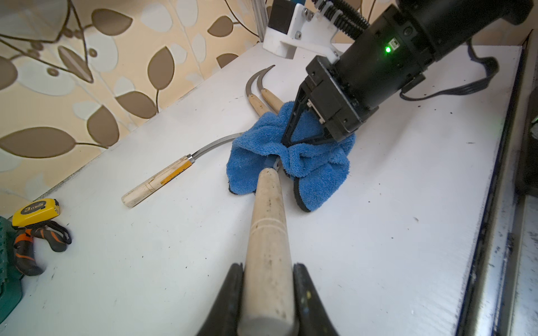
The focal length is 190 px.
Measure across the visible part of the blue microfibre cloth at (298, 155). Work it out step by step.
Physical span ≈ 15.4 cm
Edge pixels: (234, 140), (348, 168)
Span in the image = sqrt((348 - 234)^2 + (168 - 140)^2) = 117 px
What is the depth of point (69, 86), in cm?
43.7
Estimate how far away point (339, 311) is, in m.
0.179
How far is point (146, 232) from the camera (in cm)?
29.4
